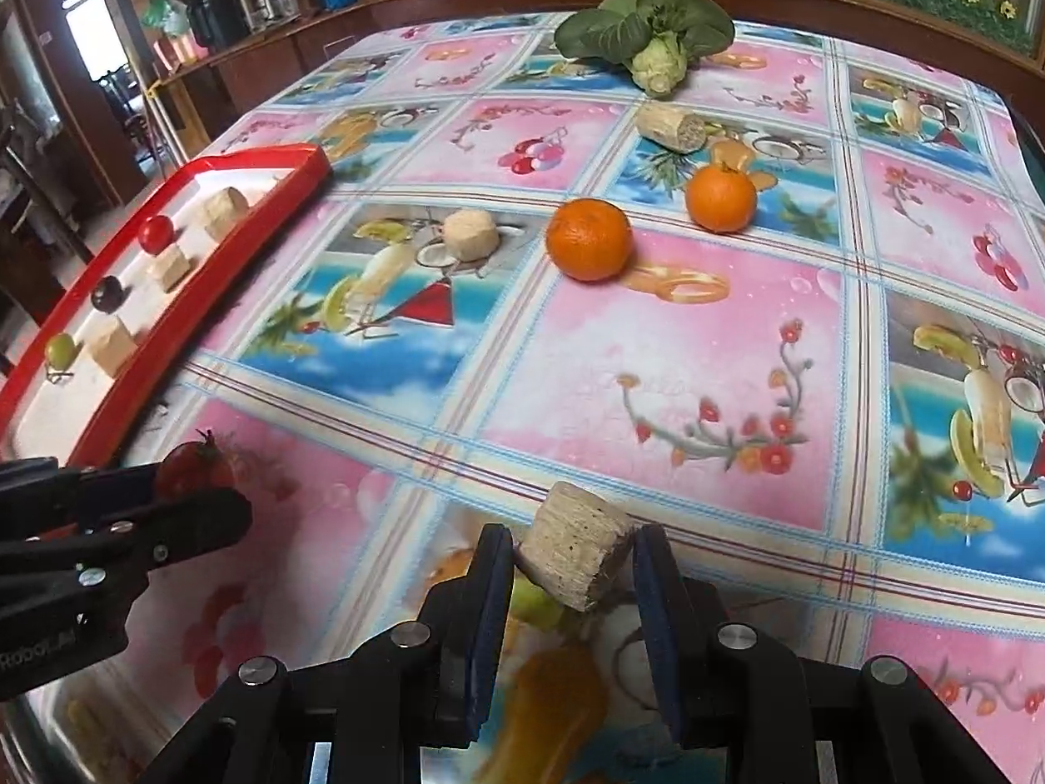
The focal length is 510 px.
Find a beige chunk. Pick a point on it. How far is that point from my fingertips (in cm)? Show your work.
Where the fingertips would meet: at (571, 545), depth ≈ 12.9 cm
Beige chunk: at (573, 550), depth ≈ 10.6 cm
Ahead = object depth - fingertip depth = 10.6 - 12.9 = -2.3 cm
Right of the fingertips ≈ 0.0 cm
Down from the fingertips ≈ -0.6 cm
Total distance = √(ahead² + right² + down²) = √((-2.3)² + 0.0² + (-0.6)²) = 2.4 cm
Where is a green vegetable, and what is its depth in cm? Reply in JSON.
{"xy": [661, 27], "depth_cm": 29.4}
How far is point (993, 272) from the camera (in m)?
0.20
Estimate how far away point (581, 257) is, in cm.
19.5
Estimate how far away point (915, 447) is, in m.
0.15
